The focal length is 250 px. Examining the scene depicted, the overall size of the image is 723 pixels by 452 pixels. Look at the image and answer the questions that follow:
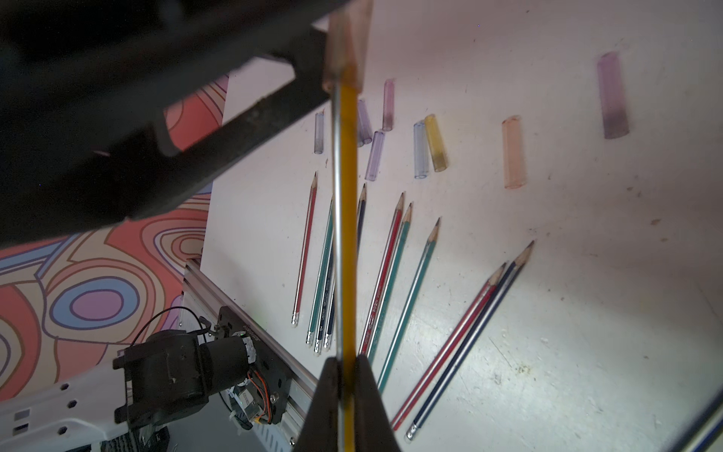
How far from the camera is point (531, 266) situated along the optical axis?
0.179 meters

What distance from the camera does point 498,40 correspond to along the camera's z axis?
0.678 ft

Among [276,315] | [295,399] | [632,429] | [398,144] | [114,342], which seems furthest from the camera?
[114,342]

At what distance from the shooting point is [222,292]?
0.462m

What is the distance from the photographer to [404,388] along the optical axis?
22.8cm

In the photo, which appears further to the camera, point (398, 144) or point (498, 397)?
point (398, 144)

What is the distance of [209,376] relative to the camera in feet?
1.055

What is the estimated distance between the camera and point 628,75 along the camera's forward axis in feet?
0.516

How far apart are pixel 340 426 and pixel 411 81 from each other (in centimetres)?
27.2

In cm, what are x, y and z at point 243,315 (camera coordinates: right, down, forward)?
(-17.0, 13.3, 40.5)

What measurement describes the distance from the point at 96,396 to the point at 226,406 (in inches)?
7.53

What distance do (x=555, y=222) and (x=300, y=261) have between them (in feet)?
0.856

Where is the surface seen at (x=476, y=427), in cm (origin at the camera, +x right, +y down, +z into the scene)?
(9.5, 14.1, 19.0)

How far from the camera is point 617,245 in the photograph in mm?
153

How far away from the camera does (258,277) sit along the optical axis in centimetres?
39.0

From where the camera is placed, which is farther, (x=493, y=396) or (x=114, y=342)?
(x=114, y=342)

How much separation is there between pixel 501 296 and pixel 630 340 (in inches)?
2.60

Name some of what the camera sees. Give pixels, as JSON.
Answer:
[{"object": "yellow pencil", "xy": [347, 215]}]
